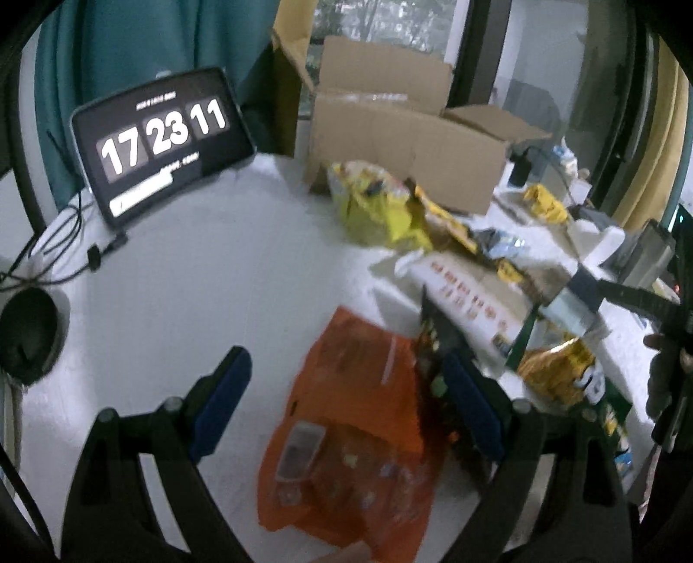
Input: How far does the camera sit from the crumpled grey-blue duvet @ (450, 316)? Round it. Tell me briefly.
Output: I don't see a crumpled grey-blue duvet.
Input: Is there a dark snack packet in this image?
Output: Yes
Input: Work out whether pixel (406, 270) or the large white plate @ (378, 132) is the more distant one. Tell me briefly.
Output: I can't spot any large white plate.
Input: Between pixel (296, 289) and pixel (549, 390), how far is it? Round it. Tell me briefly.
Output: Around 9 inches, point to point.
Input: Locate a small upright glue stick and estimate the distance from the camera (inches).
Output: The camera can't see the small upright glue stick from here.
